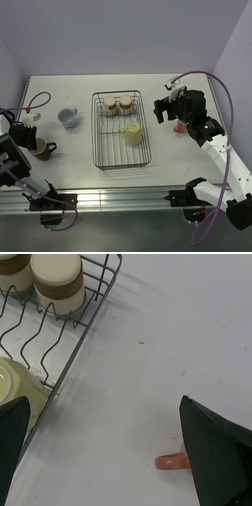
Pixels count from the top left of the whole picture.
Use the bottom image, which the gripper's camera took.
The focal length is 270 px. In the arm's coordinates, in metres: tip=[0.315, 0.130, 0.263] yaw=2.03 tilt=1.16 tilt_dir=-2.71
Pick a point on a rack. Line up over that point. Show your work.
Rack: pixel (83, 325)
Spot straight below the gripper: (102, 432)
Error right in the image ≈ -0.032 m
Error up in the image ≈ 0.168 m
Image right, in the arm's axes = (cos(yaw), sin(yaw)) = (cos(2.03), sin(2.03)) = (-0.443, 0.896)
Image up, in the arm's axes = (-sin(yaw), cos(yaw)) = (-0.896, -0.443)
Move = error right × image right + error up × image up = -0.032 × (-0.443, 0.896) + 0.168 × (-0.896, -0.443) = (-0.136, -0.103) m
Goal = tip + move = (0.315, 0.130) + (-0.136, -0.103) = (0.179, 0.027) m
Distance to move = √((-0.136)² + (-0.103)²) = 0.171 m
Lined up before the move (within 0.02 m)? 0.171 ≥ 0.02, so no
